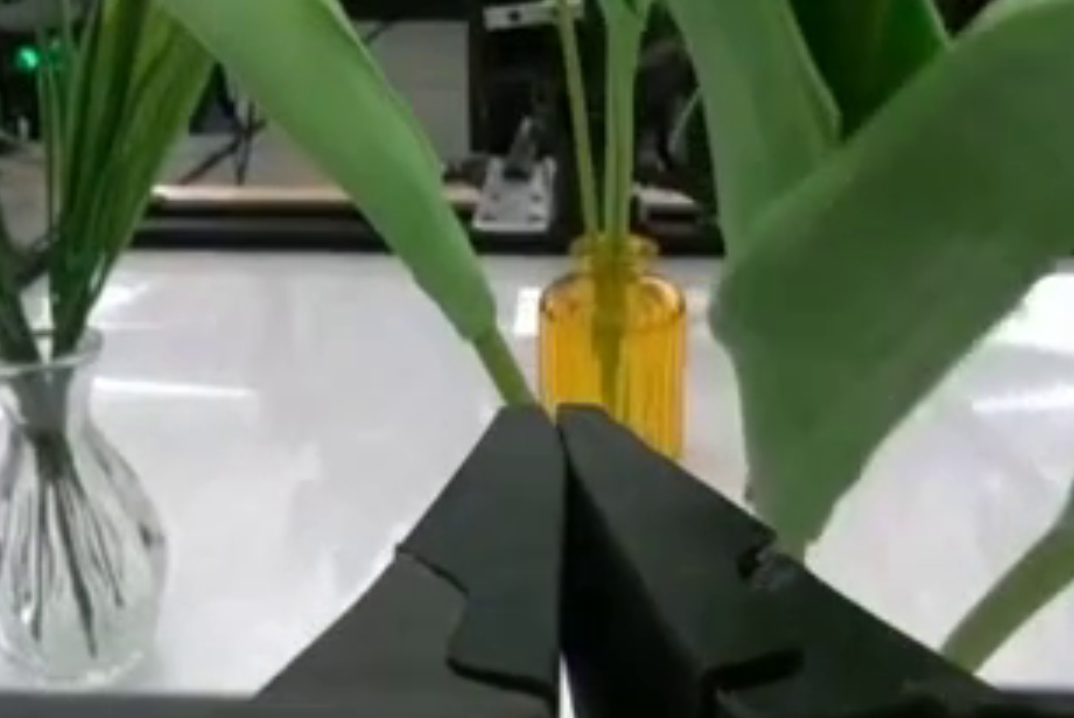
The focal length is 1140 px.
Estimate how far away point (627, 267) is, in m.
0.462
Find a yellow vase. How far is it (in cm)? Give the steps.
Pixel: (617, 309)
Edges: (539, 343), (683, 349)
Apparent size = √((683 − 539)² + (349 − 343)²) = 144 px
Physical size ≈ 5.9 cm
Distance = focal length × physical size ÷ apparent size = 1140 × 5.9 ÷ 144 = 46.7 cm
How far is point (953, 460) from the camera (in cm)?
48.1
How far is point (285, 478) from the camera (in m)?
0.485
